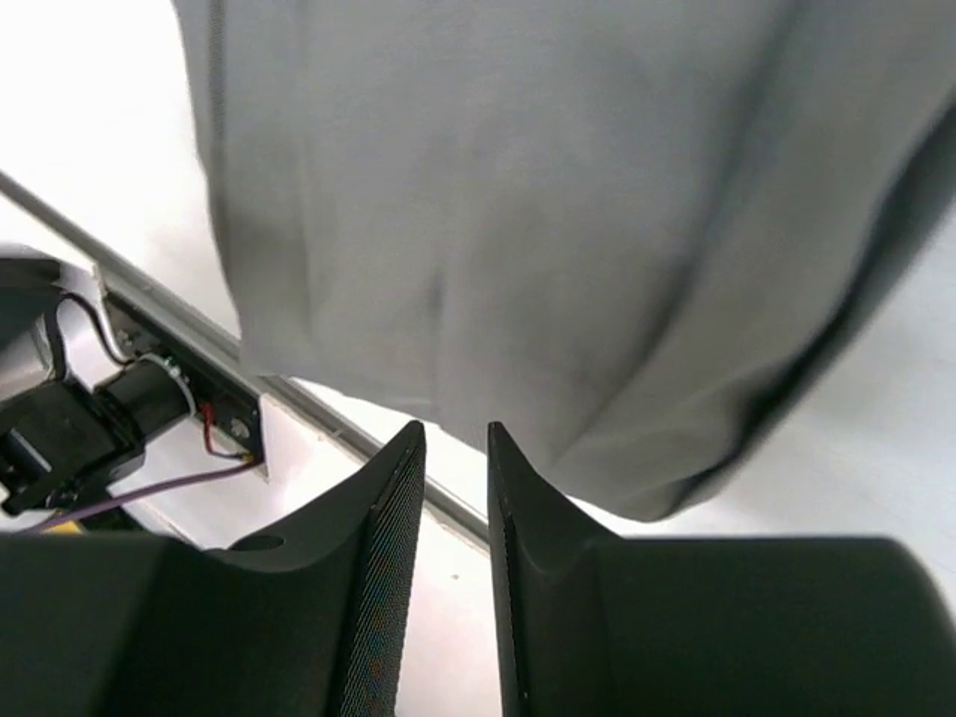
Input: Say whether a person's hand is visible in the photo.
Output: No, there is no person's hand in view.
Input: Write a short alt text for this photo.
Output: A robot gripper's dark jaws reach toward a piece of grey fabric on a white surface.
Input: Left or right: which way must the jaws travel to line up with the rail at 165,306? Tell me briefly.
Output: Left!
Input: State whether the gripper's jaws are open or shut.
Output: Open
